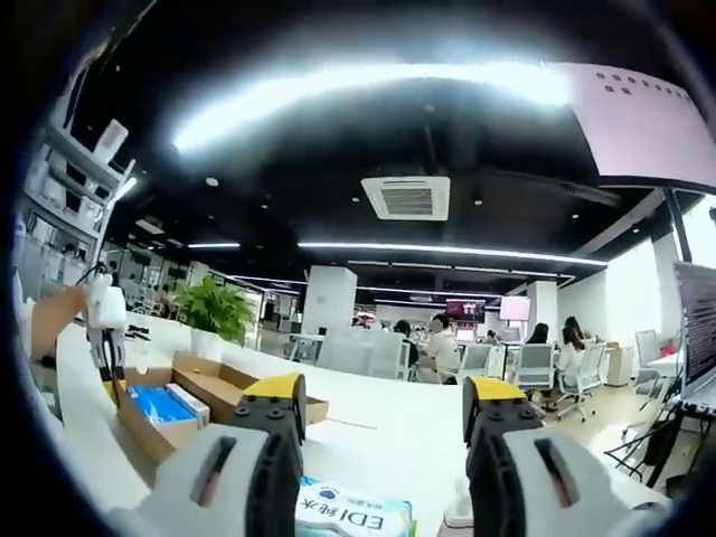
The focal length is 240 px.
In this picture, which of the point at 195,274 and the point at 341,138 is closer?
the point at 341,138

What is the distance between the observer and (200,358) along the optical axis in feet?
1.284

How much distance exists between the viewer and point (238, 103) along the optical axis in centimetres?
150.7

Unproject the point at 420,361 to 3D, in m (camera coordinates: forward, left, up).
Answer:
(2.782, -0.536, -1.119)

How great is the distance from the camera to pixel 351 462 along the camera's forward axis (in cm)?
30.4

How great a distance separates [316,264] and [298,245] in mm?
670

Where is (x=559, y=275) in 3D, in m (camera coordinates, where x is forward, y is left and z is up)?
(4.209, -4.164, -0.070)

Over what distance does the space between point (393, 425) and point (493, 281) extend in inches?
193.94

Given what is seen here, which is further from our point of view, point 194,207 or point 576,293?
point 576,293

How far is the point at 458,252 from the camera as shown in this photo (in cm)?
398.1

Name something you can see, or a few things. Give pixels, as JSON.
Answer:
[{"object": "blue pack", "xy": [156, 402]}]

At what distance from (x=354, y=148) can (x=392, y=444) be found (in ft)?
7.997

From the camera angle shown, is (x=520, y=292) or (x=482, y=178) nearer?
(x=482, y=178)

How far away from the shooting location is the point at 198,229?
4060 millimetres

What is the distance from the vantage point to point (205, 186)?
2.751 m

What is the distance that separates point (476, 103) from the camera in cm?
147.0

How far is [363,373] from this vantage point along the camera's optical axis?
46.45 inches

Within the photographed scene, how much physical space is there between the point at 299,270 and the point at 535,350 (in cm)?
455.2
